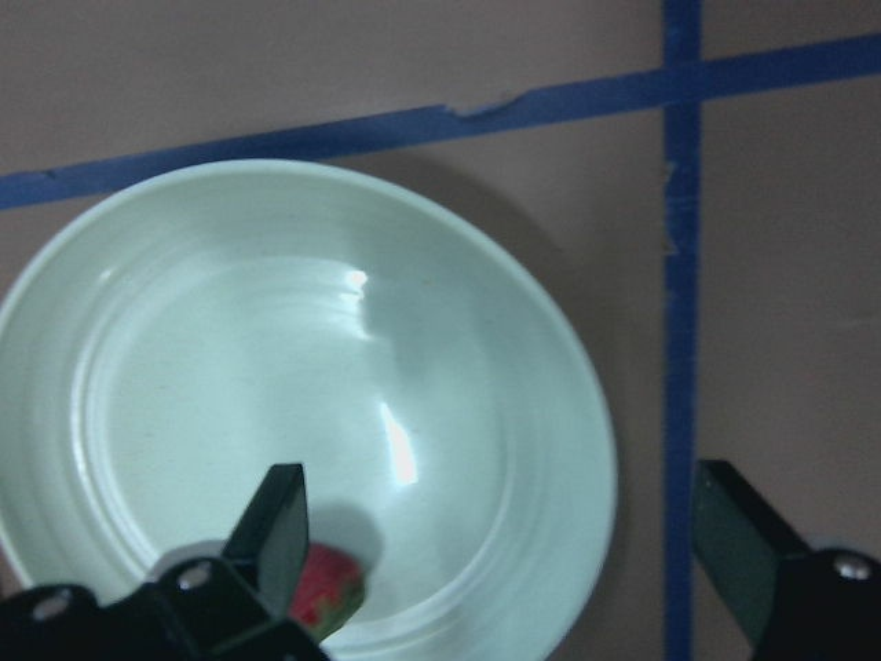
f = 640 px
1. The gripper should point straight at the pale mint-green plate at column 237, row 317. How far must it move in each in-plane direction, in centimetres? Positive means right and down.
(-8.0, -3.2)
2. What is the forward (approach-axis) distance from the jaw tips to the pale mint-green plate, in centimetres?
4.8
